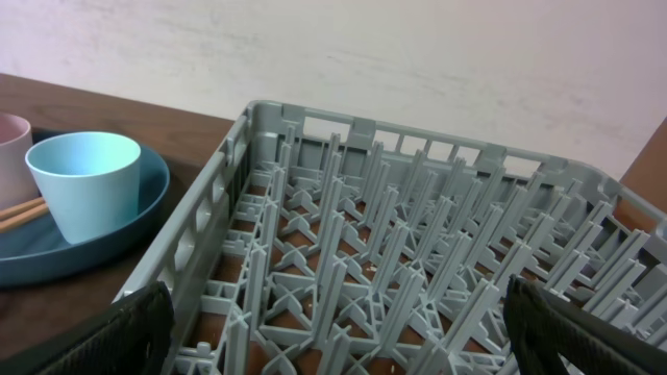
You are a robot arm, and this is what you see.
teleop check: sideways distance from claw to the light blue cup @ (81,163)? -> left 21.8 centimeters
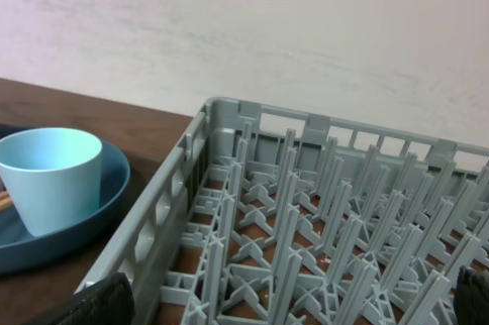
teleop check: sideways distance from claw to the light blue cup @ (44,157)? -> left 21.8 centimeters
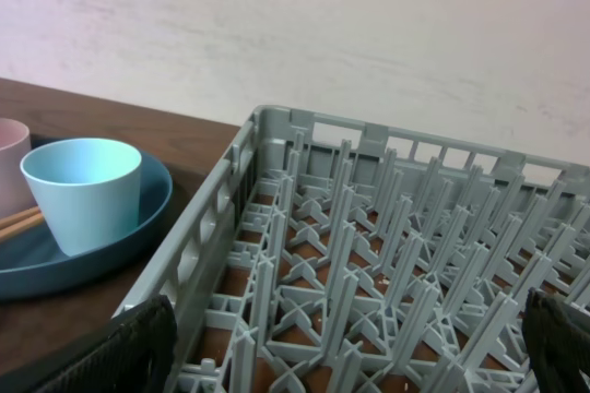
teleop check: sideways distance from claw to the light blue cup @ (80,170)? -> left 21.8 centimeters
